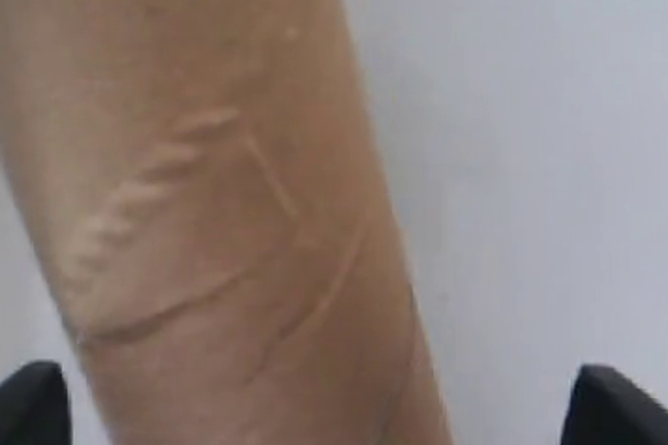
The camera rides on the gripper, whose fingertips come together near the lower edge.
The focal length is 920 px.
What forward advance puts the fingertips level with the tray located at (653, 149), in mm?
Around 60mm.
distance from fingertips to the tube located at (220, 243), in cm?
Around 3.0cm.
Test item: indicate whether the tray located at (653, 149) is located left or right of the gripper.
Right.
